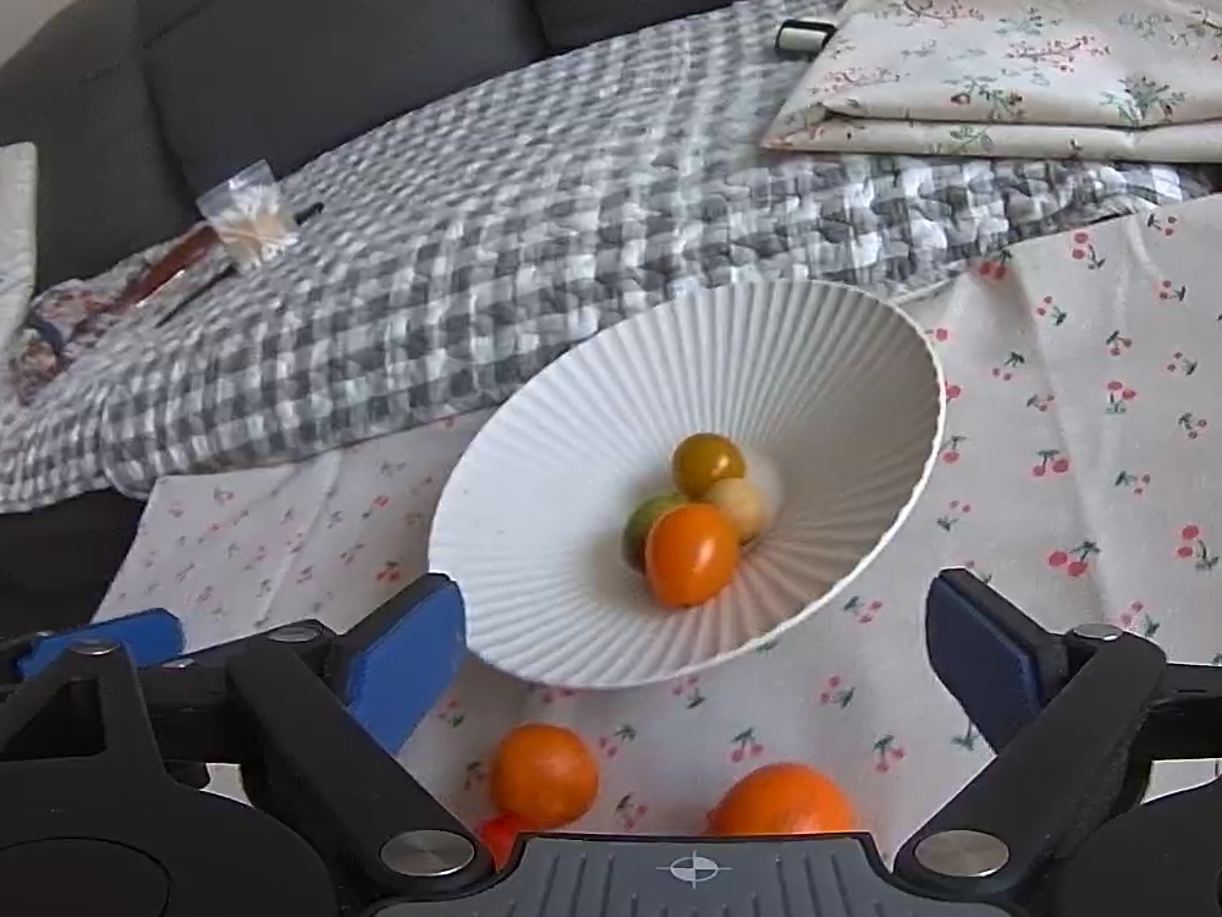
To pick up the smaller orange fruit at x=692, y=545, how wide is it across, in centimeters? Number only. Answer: 3.2
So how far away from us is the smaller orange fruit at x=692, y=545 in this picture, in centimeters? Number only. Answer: 31.4
